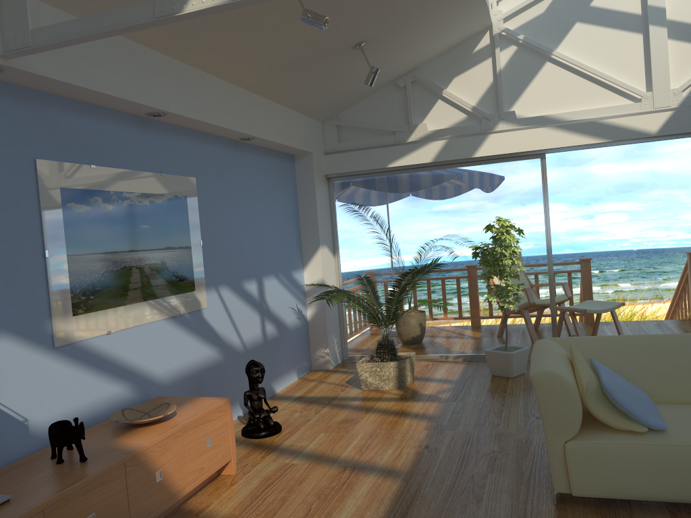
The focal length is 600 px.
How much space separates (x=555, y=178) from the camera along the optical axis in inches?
464

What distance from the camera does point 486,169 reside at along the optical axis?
5.87 metres

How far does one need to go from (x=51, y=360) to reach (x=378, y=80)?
4.05m

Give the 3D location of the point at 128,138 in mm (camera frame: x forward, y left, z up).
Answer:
(3627, 1315, 730)

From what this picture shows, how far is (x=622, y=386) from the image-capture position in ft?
9.35

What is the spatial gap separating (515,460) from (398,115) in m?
3.76

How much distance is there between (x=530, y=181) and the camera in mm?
5747

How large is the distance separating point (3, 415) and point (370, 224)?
415 centimetres

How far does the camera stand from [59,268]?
3040 millimetres

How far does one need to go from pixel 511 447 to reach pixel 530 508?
0.79 m

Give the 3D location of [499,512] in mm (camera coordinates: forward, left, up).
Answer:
(2797, -721, -1188)

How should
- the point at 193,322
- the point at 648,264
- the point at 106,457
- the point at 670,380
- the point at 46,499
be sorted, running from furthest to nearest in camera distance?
the point at 648,264 → the point at 193,322 → the point at 670,380 → the point at 106,457 → the point at 46,499

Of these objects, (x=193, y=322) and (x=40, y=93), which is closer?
(x=40, y=93)

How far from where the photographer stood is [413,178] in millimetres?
6100

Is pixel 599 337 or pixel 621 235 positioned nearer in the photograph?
pixel 599 337

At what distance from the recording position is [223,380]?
4487 millimetres

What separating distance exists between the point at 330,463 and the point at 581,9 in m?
4.59

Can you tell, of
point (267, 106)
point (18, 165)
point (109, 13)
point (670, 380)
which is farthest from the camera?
point (267, 106)

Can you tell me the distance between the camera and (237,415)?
15.3 feet

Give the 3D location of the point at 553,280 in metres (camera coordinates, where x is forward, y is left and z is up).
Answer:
(5.72, -1.98, -0.21)

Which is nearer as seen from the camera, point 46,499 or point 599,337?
point 46,499

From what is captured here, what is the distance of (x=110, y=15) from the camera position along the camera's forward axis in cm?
239

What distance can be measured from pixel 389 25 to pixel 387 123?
1484mm
